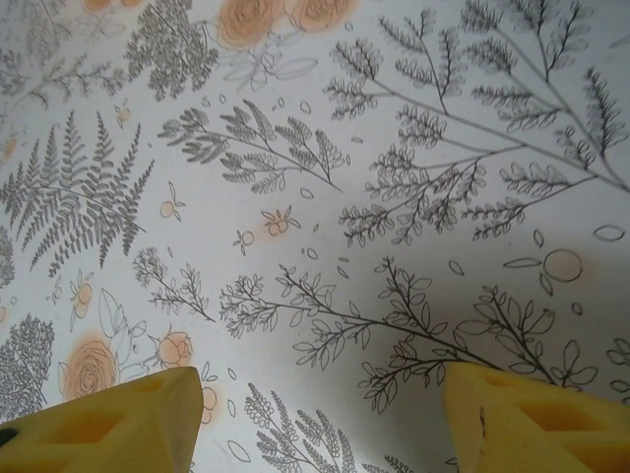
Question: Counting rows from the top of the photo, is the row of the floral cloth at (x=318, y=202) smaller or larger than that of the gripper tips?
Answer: smaller

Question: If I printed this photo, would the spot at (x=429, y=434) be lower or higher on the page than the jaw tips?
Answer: lower

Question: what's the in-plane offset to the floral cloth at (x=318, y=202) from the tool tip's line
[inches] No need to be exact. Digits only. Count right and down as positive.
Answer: [0, -1]

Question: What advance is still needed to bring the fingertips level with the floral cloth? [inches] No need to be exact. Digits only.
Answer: 3

